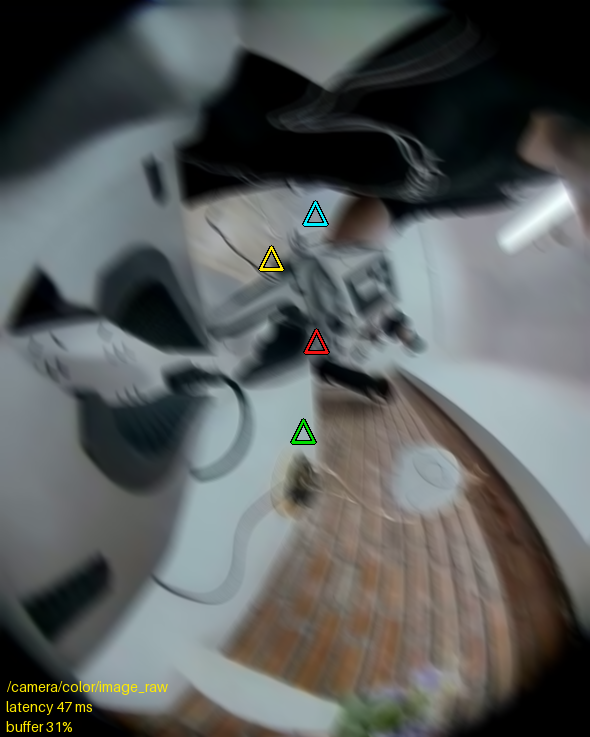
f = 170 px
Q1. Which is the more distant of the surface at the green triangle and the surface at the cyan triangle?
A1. The surface at the cyan triangle.

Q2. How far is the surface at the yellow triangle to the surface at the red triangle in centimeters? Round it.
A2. 184 centimeters.

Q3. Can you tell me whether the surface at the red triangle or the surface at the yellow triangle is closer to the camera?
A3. The surface at the red triangle.

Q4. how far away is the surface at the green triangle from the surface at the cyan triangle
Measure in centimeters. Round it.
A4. 321 centimeters.

